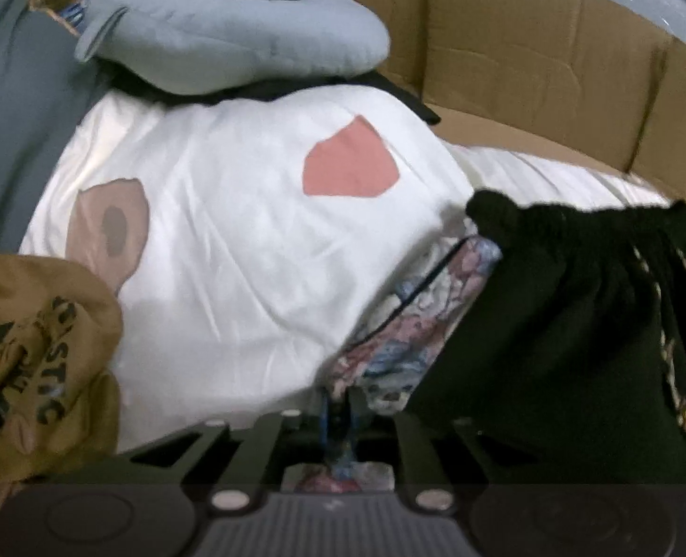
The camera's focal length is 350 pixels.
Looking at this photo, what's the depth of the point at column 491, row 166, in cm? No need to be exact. 28
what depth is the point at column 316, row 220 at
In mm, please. 201
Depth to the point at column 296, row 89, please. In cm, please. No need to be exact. 24
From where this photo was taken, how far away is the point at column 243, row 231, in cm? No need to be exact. 19
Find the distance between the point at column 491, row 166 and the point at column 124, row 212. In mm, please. 293
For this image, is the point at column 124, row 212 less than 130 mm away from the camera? No
